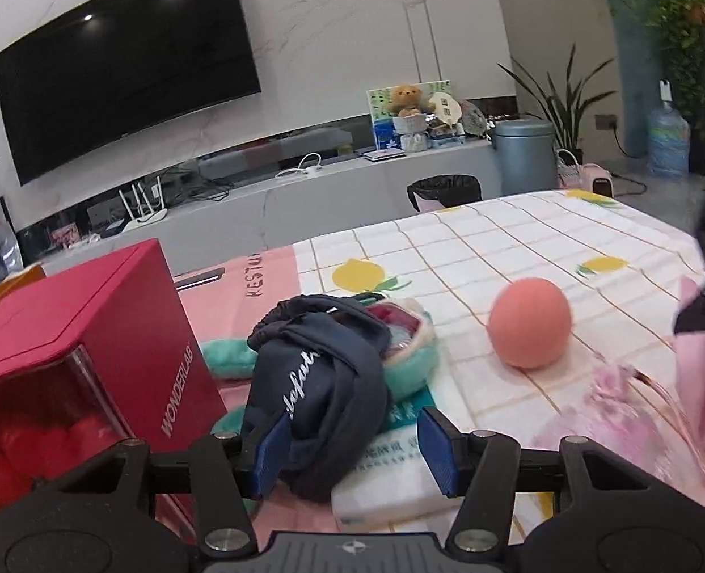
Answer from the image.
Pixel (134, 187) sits 63.4 in from the camera.
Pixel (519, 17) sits 62.6 in from the camera.
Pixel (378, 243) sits 16.9 in from the camera.
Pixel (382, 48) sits 62.5 in from the camera.
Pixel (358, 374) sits 6.6 in from the camera.
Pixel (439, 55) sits 64.2 in from the camera.
